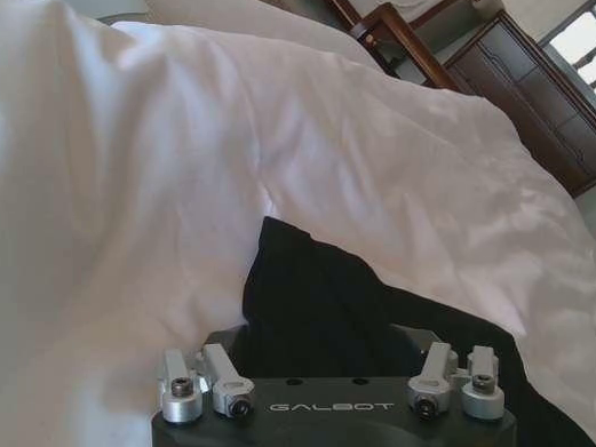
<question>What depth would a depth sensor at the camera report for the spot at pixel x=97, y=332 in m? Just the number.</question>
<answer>0.166</answer>
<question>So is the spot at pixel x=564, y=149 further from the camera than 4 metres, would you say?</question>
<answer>Nope</answer>
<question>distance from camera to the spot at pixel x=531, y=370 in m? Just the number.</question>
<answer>0.359</answer>
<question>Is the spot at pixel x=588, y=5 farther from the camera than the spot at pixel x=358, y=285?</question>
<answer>Yep</answer>
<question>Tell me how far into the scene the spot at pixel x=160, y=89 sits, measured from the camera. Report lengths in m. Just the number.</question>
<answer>0.222</answer>
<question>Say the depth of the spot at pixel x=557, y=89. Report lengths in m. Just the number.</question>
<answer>2.595</answer>
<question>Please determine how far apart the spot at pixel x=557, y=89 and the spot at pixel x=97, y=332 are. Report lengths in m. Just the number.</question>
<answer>2.997</answer>
